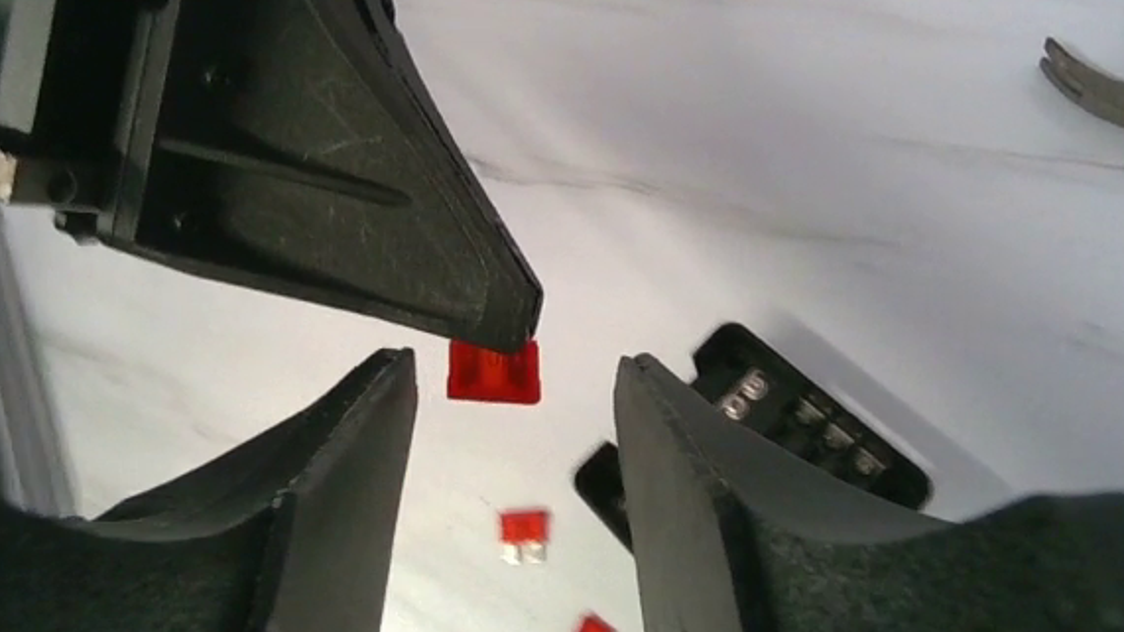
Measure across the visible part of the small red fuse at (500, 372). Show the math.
Physical size ≈ 1.8 cm
Endpoints: (449, 372), (538, 372)
Size in the image = 538 − 449 = 89 px
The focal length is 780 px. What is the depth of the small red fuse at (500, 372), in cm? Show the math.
Depth = focal length × physical size ÷ size in the image = 780 × 1.8 ÷ 89 = 15.8 cm
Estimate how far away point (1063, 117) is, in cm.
30.5
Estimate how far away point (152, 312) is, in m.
0.442
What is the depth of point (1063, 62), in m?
0.301
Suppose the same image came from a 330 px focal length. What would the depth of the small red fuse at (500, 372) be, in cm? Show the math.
Depth = focal length × physical size ÷ size in the image = 330 × 1.8 ÷ 89 = 6.7 cm
